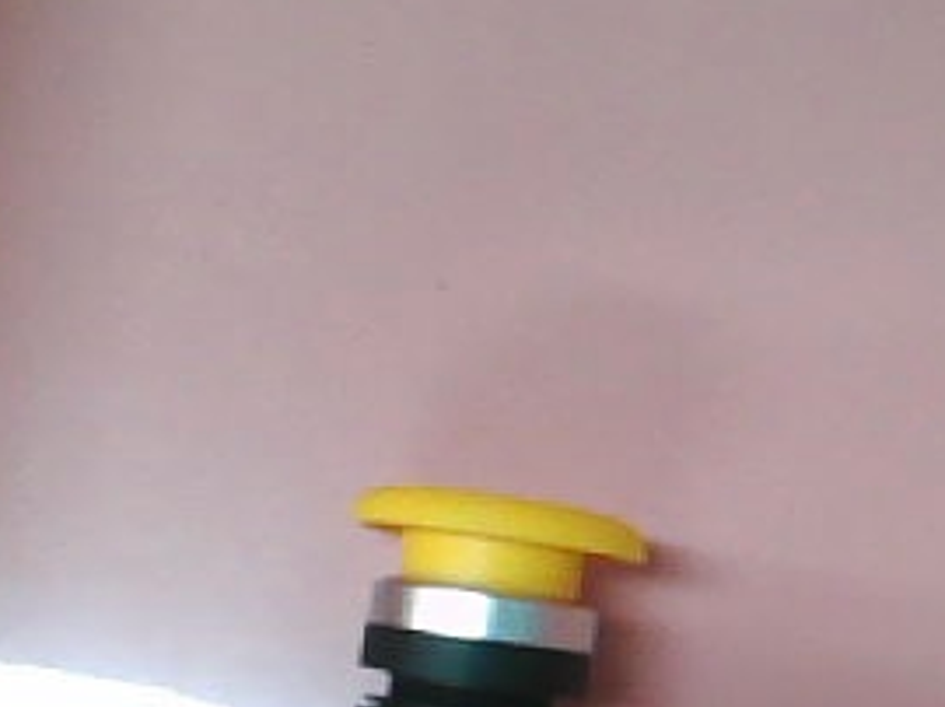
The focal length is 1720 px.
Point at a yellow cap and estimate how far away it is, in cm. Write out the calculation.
Pixel: (481, 540)
Endpoints: (493, 593), (506, 496)
Size in pixels = sqrt((506 - 493)^2 + (593 - 496)^2) = 98 px
True size: about 1.2 cm
Depth = focal length * true size / size in pixels = 1720 * 1.2 / 98 = 21.1 cm
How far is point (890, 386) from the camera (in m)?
0.241
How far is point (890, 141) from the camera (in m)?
0.246
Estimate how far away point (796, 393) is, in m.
0.243
